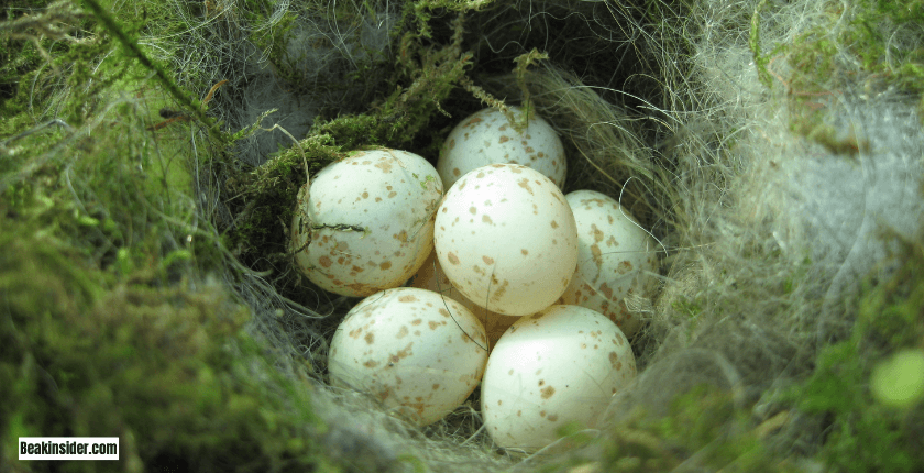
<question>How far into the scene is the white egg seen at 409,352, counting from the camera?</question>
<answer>6.2 cm</answer>
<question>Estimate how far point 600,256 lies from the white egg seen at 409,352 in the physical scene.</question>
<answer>2.3 cm</answer>
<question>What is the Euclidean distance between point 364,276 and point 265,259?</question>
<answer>1.1 cm</answer>
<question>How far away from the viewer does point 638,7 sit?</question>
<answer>7.5 cm</answer>
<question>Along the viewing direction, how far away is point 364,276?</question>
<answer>6.9 cm</answer>
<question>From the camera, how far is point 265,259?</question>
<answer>6.9 cm</answer>
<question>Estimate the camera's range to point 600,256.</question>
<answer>7.0 cm</answer>
